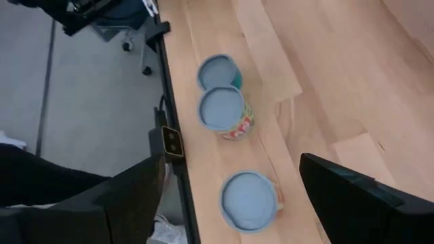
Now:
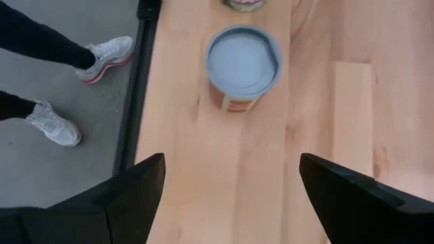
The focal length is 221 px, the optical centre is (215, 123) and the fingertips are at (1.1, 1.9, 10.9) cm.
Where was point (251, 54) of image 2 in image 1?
[253, 189]
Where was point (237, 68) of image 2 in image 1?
[247, 203]
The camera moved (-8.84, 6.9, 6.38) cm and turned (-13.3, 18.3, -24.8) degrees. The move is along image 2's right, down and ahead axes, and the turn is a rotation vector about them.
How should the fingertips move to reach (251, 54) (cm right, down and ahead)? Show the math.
In image 1: (253, 189)
Lens distortion: small
Corrected for the turn = (253, 189) rotated by (13.3, -18.3, 24.8) degrees = (164, 132)
Shift in x = 164 - 251 = -87 px
Pixels from centre = 164 - 215 = -51 px
Depth = (focal length × move right - pixels from centre × move ahead) / shift = (221 × (-8.84) - (-51) × 6.38) / (-87) = (-1953.64 - (-325.38)) / (-87) = -1628.26 / (-87) = 18.7 cm
Right of the camera = (x - centre x) × depth / focal length = (251 - 215) × 18.7 / 221 = 3.0 cm
Down from the camera = (y - centre y) × depth / focal length = (54 - 123) × 18.7 / 221 = -5.8 cm
From the fingertips = (right, down, depth) - fingertips = (3.0, -5.8, 18.7) - (1.1, 1.9, 10.9) = (1.9, -7.7, 7.8) cm
If I closed now, would that point be between the fingertips? no
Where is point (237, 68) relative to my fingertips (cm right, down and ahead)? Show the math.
In image 1: (247, 203)
Lens distortion: small
Corrected for the turn = (247, 203) rotated by (13.3, -18.3, 24.8) degrees = (153, 142)
Shift in x = 153 - 237 = -84 px
Pixels from centre = 153 - 215 = -62 px
Depth = (focal length × move right - pixels from centre × move ahead) / shift = (221 × (-8.84) - (-62) × 6.38) / (-84) = (-1953.64 - (-395.56)) / (-84) = -1558.08 / (-84) = 18.5 cm
Right of the camera = (x - centre x) × depth / focal length = (237 - 215) × 18.5 / 221 = 1.8 cm
Down from the camera = (y - centre y) × depth / focal length = (68 - 123) × 18.5 / 221 = -4.6 cm
From the fingertips = (right, down, depth) - fingertips = (1.8, -4.6, 18.5) - (1.1, 1.9, 10.9) = (0.7, -6.5, 7.6) cm
If I closed now, would that point be between the fingertips? no
